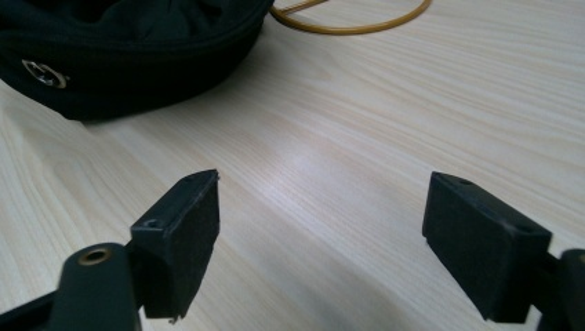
### What is the Euclidean distance between the point at (77,55) and the point at (542,157), in mm?
about 259 mm

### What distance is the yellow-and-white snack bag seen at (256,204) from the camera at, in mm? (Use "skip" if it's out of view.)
skip

### Estimate depth: the point at (490,177). Answer in mm.
about 154 mm

### Can the camera see the cap right now?
yes

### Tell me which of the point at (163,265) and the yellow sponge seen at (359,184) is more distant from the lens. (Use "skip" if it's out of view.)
skip

